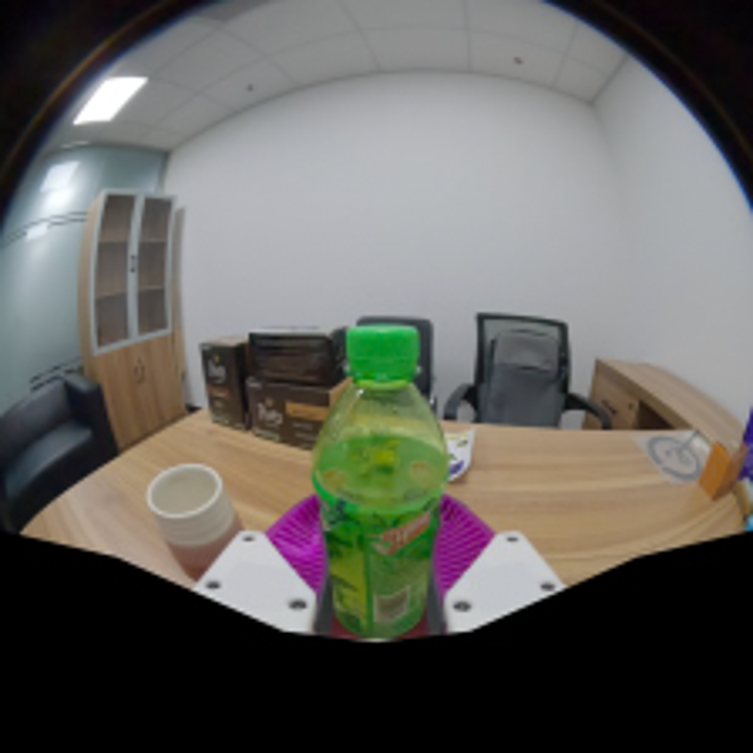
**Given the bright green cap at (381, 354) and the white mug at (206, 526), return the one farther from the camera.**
The white mug

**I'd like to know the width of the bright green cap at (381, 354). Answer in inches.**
Roughly 0.9 in

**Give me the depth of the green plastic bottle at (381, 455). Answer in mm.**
Roughly 91 mm

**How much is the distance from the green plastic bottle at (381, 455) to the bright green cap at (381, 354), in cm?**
Roughly 3.2 cm

